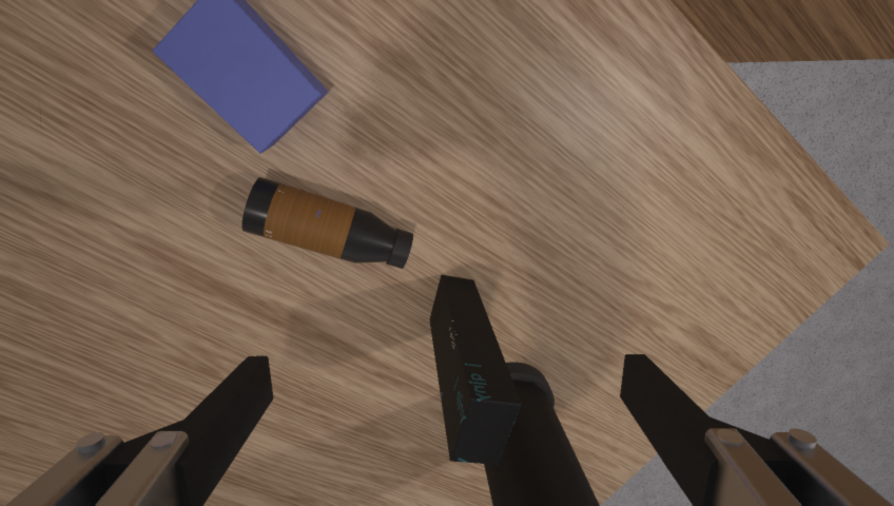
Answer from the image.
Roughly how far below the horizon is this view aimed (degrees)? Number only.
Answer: 66
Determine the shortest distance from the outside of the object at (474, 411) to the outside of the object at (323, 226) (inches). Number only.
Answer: 1.5
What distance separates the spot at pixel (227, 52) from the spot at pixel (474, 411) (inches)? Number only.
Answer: 10.2
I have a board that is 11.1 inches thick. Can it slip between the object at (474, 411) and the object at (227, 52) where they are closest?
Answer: no
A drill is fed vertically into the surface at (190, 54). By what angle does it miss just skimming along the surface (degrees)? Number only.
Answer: 90
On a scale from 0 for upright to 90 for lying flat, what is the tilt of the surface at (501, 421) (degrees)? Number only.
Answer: 90
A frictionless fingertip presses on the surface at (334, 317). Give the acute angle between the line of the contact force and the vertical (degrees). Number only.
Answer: 0
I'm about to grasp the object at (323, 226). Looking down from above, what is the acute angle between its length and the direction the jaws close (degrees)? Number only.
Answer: 21
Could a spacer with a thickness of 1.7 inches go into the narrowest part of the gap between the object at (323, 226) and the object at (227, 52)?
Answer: no
